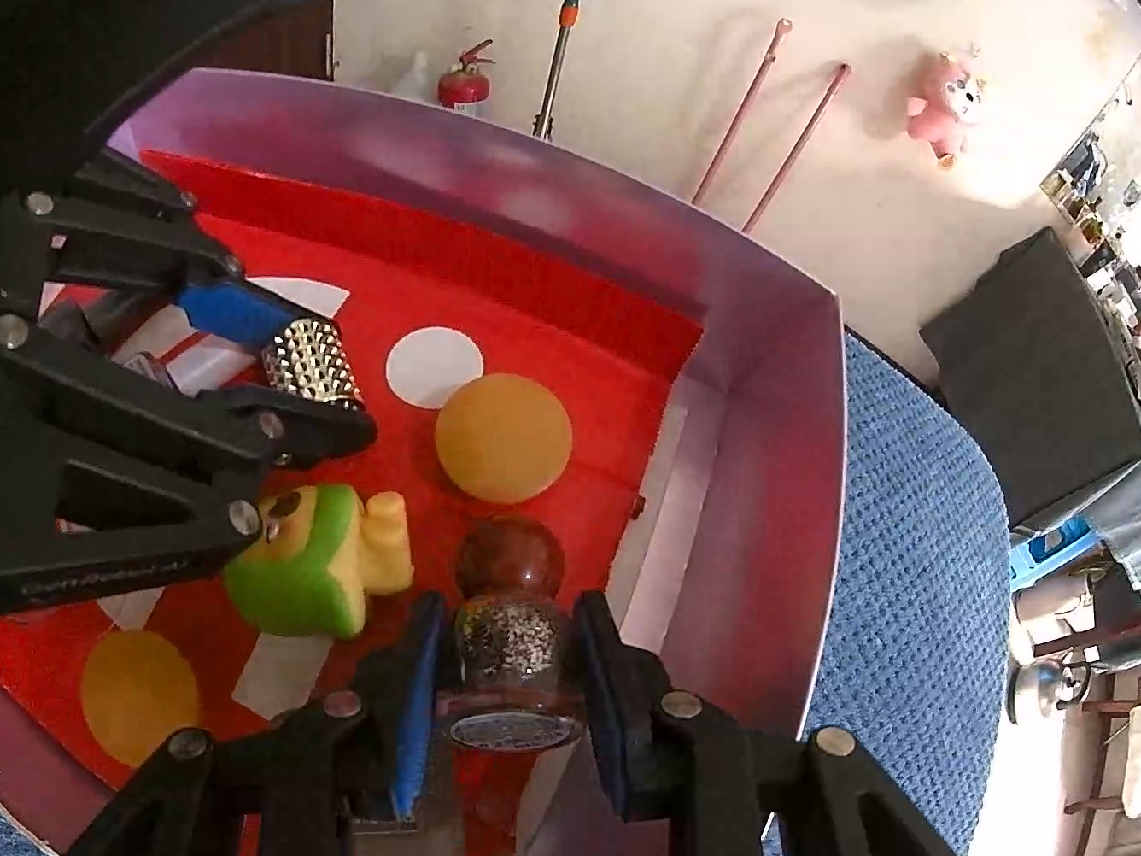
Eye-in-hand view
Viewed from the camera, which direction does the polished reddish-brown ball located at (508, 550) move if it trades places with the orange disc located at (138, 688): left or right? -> Left
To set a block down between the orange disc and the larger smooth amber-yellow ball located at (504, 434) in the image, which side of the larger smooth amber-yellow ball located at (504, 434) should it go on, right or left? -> Left
